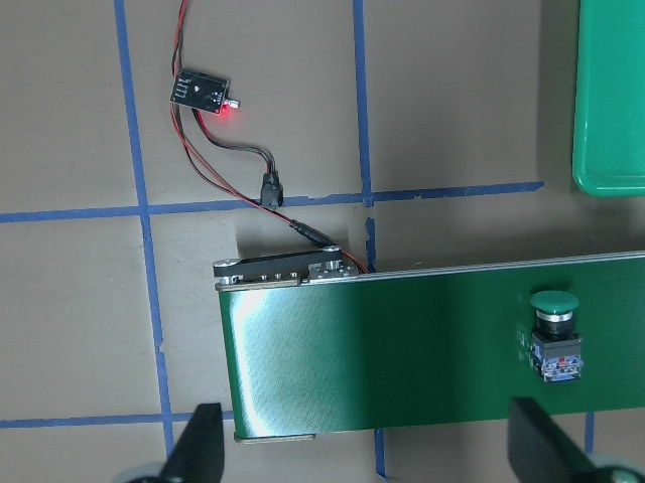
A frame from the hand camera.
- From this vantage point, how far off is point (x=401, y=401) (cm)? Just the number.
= 44.9
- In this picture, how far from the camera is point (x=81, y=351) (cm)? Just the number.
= 52.6
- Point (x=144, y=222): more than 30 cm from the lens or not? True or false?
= true
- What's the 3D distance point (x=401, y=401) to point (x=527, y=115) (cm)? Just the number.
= 31.8
